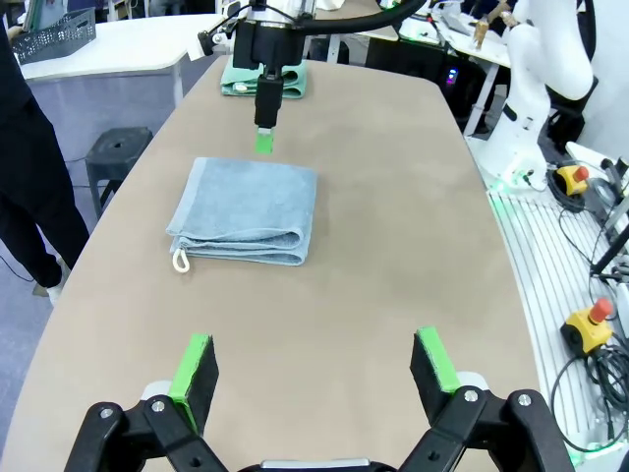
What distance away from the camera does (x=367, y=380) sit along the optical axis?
348mm

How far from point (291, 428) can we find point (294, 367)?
2.54 inches

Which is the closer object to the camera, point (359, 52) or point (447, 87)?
point (447, 87)

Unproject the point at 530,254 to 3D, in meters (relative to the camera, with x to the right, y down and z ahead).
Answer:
(0.479, 0.026, 0.687)

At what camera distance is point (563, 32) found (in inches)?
19.22

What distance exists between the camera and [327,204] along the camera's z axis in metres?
0.511

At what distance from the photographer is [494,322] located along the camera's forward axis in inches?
15.93

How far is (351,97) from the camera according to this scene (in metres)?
0.745

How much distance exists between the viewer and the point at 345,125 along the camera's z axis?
66.2 cm

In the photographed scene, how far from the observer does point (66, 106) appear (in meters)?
2.325

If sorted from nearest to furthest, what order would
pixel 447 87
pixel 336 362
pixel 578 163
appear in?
pixel 336 362
pixel 578 163
pixel 447 87

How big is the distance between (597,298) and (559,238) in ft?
0.597

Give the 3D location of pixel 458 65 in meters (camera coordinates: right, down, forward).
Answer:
(0.837, -1.019, 1.763)

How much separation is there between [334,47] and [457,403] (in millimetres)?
1859

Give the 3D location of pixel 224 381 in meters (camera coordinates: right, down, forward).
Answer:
(-0.088, 0.138, 0.331)

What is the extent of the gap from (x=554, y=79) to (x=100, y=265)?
2.890ft

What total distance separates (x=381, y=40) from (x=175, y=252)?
5.685ft

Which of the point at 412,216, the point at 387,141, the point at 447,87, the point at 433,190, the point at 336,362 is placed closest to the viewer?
the point at 336,362

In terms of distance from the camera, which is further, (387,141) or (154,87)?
(154,87)

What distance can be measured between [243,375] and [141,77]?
10.425 ft

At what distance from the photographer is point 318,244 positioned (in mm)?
460

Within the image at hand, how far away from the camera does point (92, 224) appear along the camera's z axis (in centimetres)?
157.6

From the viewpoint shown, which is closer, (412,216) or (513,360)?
(513,360)
